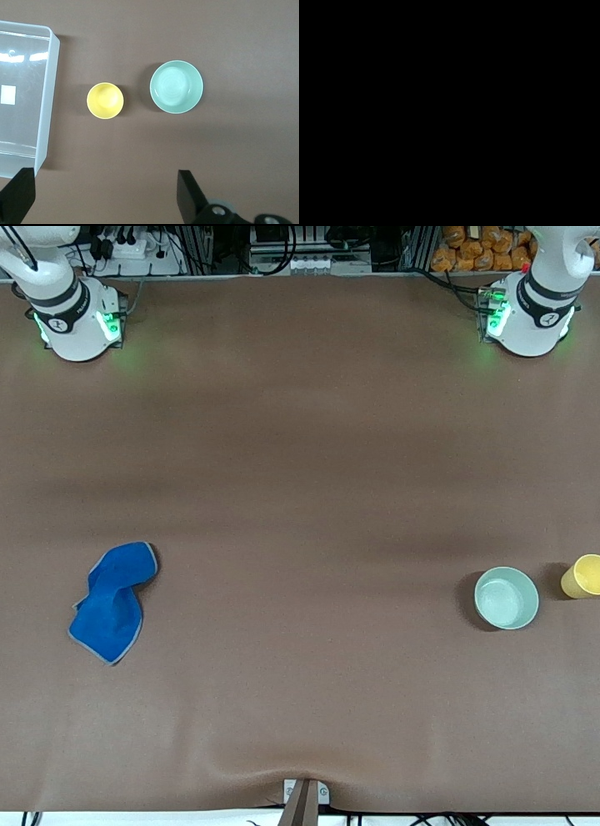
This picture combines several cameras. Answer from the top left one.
- Lining up with the yellow cup at (105, 100) — what's the left/right and up/down move for the gripper in centimeters?
= left: 3.1 and up: 0.3
- If the hand keeps moving straight where it points, how far until the fingertips are level with the yellow cup at (105, 100) in centimeters?
= 42.6
